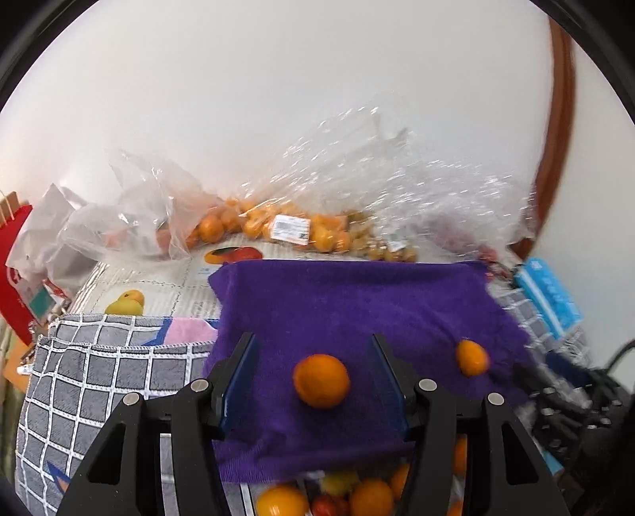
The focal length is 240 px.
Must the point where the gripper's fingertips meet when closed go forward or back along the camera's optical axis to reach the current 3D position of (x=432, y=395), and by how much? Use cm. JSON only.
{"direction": "back", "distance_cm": 6.3}

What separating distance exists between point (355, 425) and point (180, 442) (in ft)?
0.53

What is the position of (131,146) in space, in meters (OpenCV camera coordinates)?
(-0.329, -0.234, 0.302)

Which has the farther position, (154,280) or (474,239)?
(474,239)

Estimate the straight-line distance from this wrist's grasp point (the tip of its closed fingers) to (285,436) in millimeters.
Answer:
93

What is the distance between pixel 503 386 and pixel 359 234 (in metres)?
0.29

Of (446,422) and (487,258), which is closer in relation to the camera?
(446,422)

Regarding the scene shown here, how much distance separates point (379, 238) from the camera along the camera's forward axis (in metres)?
0.35

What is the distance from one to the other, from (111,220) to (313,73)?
363mm

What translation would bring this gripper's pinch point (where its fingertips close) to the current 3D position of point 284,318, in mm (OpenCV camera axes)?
(-29, 9, 115)

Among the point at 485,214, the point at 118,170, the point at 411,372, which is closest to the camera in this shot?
the point at 411,372

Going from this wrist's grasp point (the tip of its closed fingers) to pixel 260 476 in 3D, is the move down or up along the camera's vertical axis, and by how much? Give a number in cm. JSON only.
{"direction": "down", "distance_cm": 8.6}

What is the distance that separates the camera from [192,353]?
203 mm

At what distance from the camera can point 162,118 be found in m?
0.29

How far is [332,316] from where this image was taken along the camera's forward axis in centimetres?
26.0

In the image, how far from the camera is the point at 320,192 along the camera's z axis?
1.141 feet

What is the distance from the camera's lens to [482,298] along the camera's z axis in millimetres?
277

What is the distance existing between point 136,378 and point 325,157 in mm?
359

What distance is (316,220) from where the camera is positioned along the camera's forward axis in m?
0.35

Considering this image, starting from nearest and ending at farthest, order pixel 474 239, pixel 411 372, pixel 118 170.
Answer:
pixel 411 372 → pixel 118 170 → pixel 474 239

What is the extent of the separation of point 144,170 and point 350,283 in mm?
269

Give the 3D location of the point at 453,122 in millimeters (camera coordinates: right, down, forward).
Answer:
(268, -295, 343)

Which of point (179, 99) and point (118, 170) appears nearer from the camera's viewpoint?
point (118, 170)

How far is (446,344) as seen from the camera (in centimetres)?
23.9

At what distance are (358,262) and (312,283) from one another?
60 mm

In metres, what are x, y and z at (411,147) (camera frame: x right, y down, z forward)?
(0.175, -0.228, 0.367)

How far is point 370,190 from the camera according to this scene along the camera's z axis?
356 millimetres
